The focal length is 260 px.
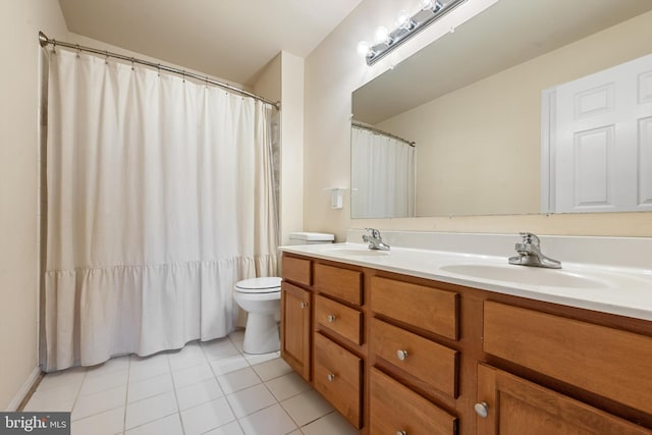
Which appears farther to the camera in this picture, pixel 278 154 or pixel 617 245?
pixel 278 154

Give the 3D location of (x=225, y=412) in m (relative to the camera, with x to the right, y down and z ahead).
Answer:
(-0.48, 0.94, 1.25)

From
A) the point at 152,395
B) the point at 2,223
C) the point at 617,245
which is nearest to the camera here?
the point at 617,245

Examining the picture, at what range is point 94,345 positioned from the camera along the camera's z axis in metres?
1.59

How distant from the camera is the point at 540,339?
1.72 ft

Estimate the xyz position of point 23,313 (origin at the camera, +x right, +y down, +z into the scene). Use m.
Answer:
(-1.54, 0.49, 1.32)

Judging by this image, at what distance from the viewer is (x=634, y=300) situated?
47 centimetres

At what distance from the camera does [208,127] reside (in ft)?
6.55

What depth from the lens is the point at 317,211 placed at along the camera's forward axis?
2184 mm

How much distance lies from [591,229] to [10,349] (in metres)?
2.41

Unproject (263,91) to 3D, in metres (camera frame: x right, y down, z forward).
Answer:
(-0.63, -1.28, 2.60)

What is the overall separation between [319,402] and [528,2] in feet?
6.54

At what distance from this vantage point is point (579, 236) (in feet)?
2.83

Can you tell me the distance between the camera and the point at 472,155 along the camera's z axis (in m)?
1.19

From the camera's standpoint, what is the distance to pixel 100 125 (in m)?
1.66

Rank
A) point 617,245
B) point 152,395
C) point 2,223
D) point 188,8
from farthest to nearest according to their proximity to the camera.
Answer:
point 188,8 > point 152,395 > point 2,223 > point 617,245

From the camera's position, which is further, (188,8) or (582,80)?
(188,8)

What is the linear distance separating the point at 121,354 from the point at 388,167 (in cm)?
215

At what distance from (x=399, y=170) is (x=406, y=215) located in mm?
271

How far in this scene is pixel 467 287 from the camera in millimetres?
673

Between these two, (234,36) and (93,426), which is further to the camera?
(234,36)

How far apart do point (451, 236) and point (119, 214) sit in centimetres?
200

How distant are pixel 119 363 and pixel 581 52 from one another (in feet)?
9.22
